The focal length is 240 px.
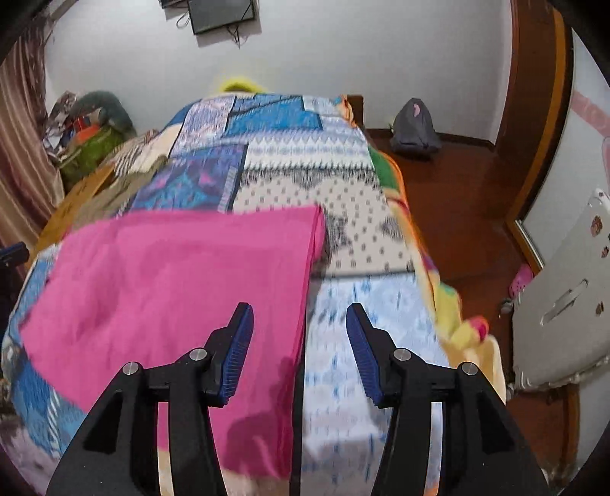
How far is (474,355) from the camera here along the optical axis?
172 mm

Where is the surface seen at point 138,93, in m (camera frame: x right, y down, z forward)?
(-1.172, -1.170, 1.124)

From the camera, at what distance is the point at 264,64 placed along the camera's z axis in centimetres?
113.5

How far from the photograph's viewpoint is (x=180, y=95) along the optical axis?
122.6 cm

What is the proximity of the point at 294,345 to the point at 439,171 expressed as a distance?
154.8 centimetres

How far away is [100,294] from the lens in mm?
163

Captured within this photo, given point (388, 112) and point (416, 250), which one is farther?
point (388, 112)

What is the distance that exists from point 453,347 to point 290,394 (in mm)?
154

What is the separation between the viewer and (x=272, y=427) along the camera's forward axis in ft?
0.414

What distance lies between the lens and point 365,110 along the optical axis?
140.6 centimetres

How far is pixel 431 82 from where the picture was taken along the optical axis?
1155 millimetres

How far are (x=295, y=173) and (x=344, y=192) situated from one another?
0.089 meters

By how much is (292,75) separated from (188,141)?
3.524 ft

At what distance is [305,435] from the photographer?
0.134m

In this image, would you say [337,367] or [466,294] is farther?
[466,294]

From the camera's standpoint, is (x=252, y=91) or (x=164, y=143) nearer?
(x=164, y=143)

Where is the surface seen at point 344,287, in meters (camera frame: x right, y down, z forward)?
(0.048, 0.035, 0.240)
